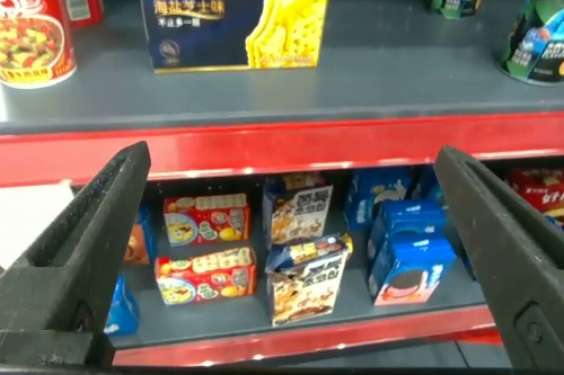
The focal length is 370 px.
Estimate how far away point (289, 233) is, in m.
0.650
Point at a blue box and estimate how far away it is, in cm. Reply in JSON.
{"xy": [380, 184], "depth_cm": 66.9}
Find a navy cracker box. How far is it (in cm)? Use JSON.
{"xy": [235, 19], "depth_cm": 31.4}
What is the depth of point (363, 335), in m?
0.607
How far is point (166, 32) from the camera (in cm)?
31.4
